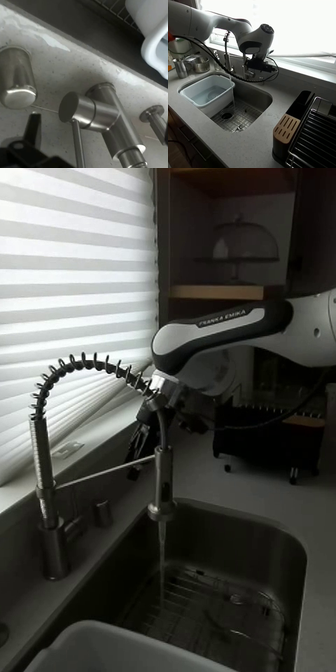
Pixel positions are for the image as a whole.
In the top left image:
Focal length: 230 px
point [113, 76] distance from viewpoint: 381 mm.
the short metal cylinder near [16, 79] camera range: 245 mm.
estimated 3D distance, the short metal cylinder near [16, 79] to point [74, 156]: 167 mm.
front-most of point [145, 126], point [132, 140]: Point [132, 140].
